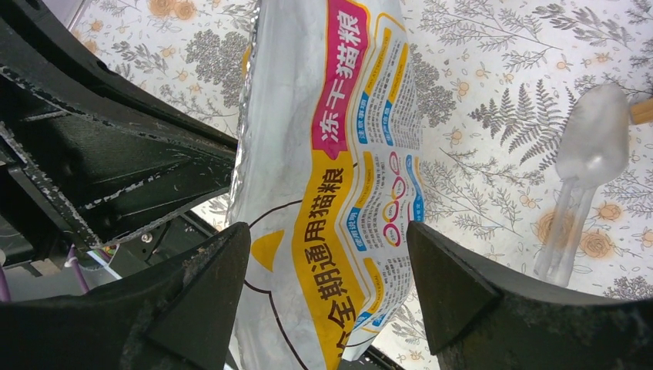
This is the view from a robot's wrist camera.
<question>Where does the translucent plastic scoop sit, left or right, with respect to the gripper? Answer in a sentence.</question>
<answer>The translucent plastic scoop is positioned to the gripper's right.</answer>
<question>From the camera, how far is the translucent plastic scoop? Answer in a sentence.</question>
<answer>Relative to the camera, the translucent plastic scoop sits at a depth of 35.9 cm.</answer>
